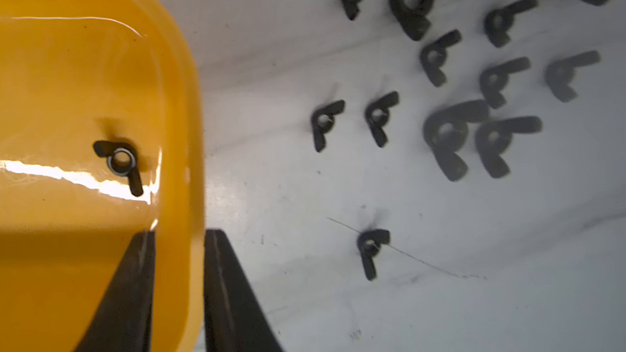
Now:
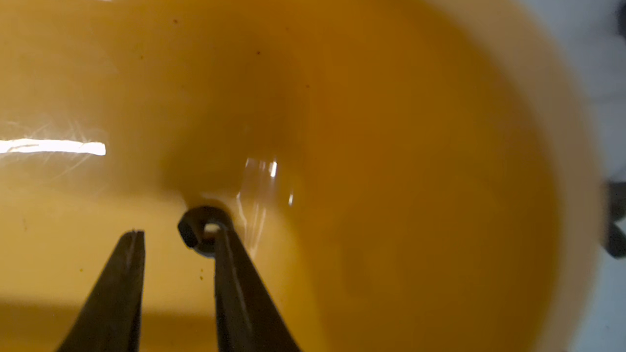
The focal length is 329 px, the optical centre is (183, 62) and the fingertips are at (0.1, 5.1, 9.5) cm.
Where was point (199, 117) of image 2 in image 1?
[104, 84]
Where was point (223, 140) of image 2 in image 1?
[120, 97]
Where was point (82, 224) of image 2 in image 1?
[41, 166]
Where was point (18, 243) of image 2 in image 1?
[2, 185]
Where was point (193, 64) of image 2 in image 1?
[97, 51]
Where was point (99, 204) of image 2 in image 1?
[50, 150]
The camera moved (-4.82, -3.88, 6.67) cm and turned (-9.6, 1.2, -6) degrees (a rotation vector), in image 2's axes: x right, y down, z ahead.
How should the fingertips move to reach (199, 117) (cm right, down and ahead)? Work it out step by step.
Same point in image 1: (104, 84)
Lens distortion: small
Without the rotation = (104, 84) rotated by (9.6, -1.2, 6) degrees = (97, 20)
Disparity in x = 97 − 199 = -102 px
Pixels from centre = 97 − 183 = -86 px
Depth = (focal length × move right − pixels from centre × move ahead) ÷ disparity = (329 × (-4.82) − (-86) × 6.67) ÷ (-102) = (-1585.78 − (-573.62)) ÷ (-102) = -1012.16 ÷ (-102) = 9.9 cm
Right of the camera ≈ 0.5 cm
Down from the camera ≈ 1.5 cm
Offset = (right, down, depth) − fingertips = (0.5, 1.5, 9.9) − (0.1, 5.1, 9.5) = (0.4, -3.6, 0.4) cm
Between the fingers? no
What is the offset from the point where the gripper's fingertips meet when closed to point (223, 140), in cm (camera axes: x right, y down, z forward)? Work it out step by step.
Same point in image 1: (120, 97)
Lens distortion: small
Without the rotation = (120, 97) rotated by (9.6, -1.2, 6) degrees = (113, 35)
Disparity in x = 113 − 223 = -110 px
Pixels from centre = 113 − 183 = -70 px
Depth = (focal length × move right − pixels from centre × move ahead) ÷ disparity = (329 × (-4.82) − (-70) × 6.67) ÷ (-110) = (-1585.78 − (-466.9)) ÷ (-110) = -1118.88 ÷ (-110) = 10.2 cm
Right of the camera = (x − centre x) × depth ÷ focal length = (223 − 183) × 10.2 ÷ 329 = 1.2 cm
Down from the camera = (y − centre y) × depth ÷ focal length = (140 − 62) × 10.2 ÷ 329 = 2.4 cm
Offset = (right, down, depth) − fingertips = (1.2, 2.4, 10.2) − (0.1, 5.1, 9.5) = (1.1, -2.7, 0.7) cm
Between the fingers? no
